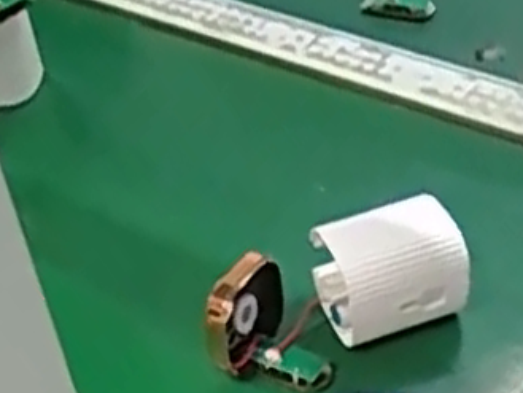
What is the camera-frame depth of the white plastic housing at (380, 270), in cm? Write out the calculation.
Edges: (314, 297), (467, 245)
True size across the view ~ 7.9 cm
Size in the image = sqrt((467 - 314)**2 + (297 - 245)**2) = 162 px
Focal length ~ 1110 px
Depth = focal length * true size / size in the image = 1110 * 7.9 / 162 = 54.1 cm
